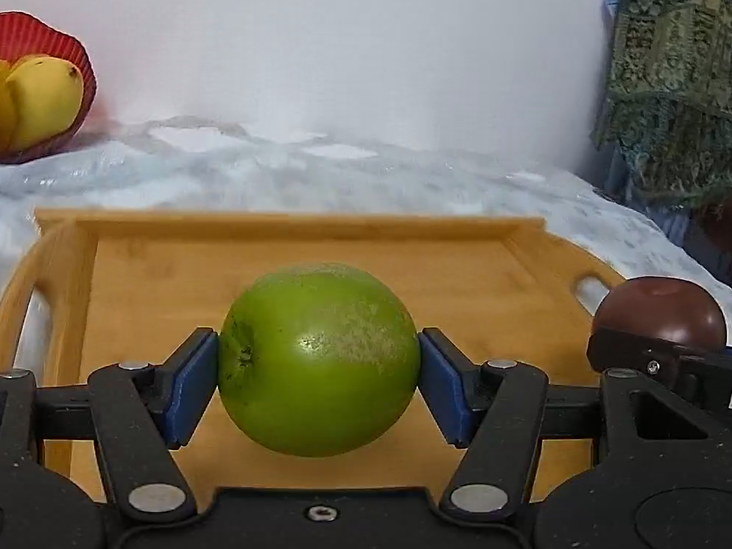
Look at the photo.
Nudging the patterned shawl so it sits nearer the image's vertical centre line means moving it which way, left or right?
left
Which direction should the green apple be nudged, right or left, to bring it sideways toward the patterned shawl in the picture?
right
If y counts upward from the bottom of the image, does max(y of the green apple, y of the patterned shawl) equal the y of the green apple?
no
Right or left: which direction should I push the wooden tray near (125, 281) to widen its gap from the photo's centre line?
left
